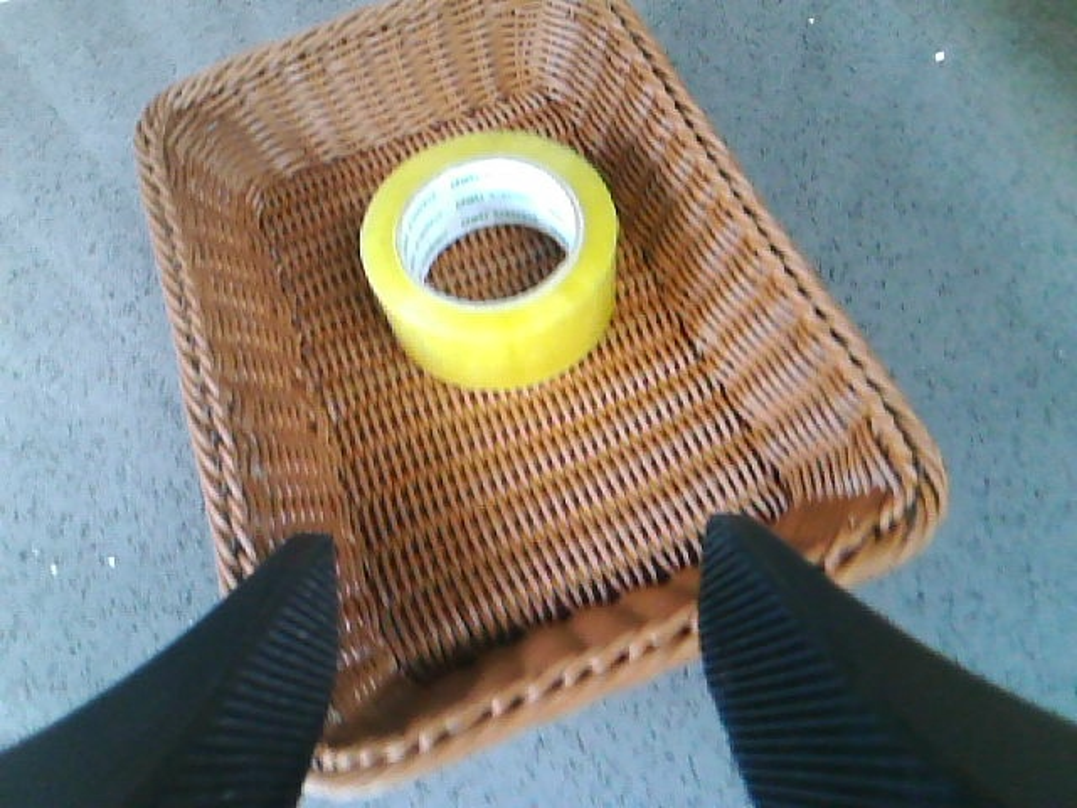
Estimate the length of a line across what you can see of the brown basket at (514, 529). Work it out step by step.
True size ≈ 24.0 cm
Edge pixels: (201, 473), (773, 222)
Size in pixels = √((773 − 201)² + (473 − 222)²) = 625 px
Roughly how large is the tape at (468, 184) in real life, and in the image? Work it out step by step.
True size ≈ 11.5 cm
Edge pixels: (488, 133), (488, 388)
Size in pixels = 388 − 133 = 255 px
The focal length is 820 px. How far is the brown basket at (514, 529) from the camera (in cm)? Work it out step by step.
Depth = focal length × true size / size in pixels = 820 × 24.0 / 625 = 31.5 cm
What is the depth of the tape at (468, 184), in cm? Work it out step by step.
Depth = focal length × true size / size in pixels = 820 × 11.5 / 255 = 37.0 cm
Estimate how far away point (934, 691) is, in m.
0.073
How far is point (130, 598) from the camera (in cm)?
35.3
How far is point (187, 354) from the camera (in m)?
0.328
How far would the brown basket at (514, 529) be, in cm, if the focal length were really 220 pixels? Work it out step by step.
Depth = focal length × true size / size in pixels = 220 × 24.0 / 625 = 8.4 cm
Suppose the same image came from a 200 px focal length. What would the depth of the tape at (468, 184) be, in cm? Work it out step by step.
Depth = focal length × true size / size in pixels = 200 × 11.5 / 255 = 9.0 cm
